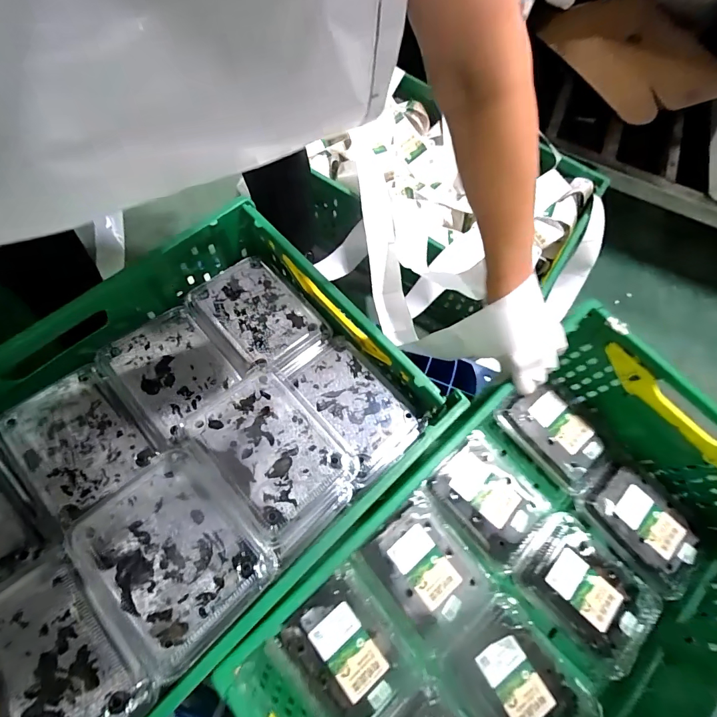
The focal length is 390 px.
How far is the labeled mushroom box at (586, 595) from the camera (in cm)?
54.8
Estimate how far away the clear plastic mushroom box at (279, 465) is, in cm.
42.7
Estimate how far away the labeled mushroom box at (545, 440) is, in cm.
60.8
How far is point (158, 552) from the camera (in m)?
0.356
